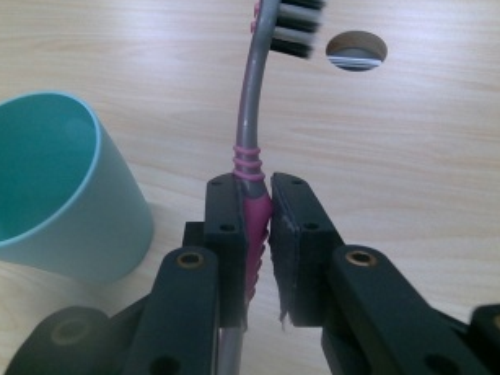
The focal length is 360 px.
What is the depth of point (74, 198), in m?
0.148
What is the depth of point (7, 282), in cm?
24.6
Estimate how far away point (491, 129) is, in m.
0.247
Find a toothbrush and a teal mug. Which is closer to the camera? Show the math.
Toothbrush: at (290, 25), depth ≈ 10.4 cm
Teal mug: at (36, 202), depth ≈ 23.1 cm
Compare the depths: 10.4 < 23.1
Closer to the camera: toothbrush
